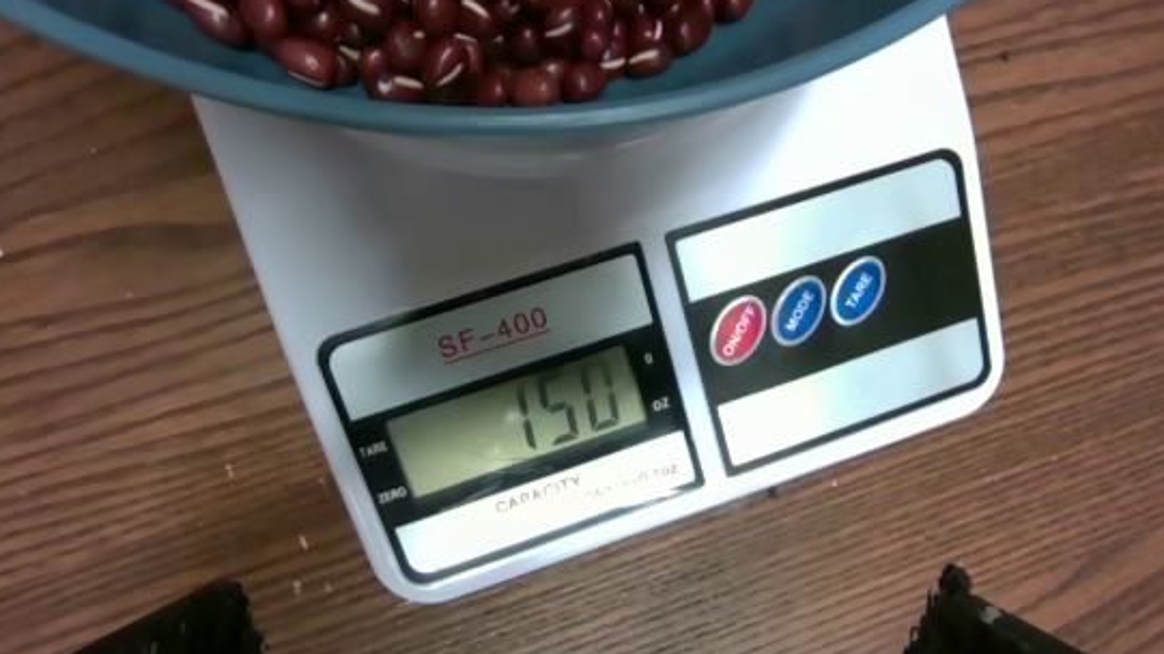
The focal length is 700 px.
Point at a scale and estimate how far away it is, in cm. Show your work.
Location: (614, 340)
Edges: (287, 355), (987, 253)
Apparent size = √((987 - 287)² + (355 - 253)²) = 707 px
True size ≈ 15.2 cm
Depth = focal length × true size / apparent size = 700 × 15.2 / 707 = 15.0 cm
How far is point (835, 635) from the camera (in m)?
0.181
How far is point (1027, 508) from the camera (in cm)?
18.6
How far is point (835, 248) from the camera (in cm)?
15.1
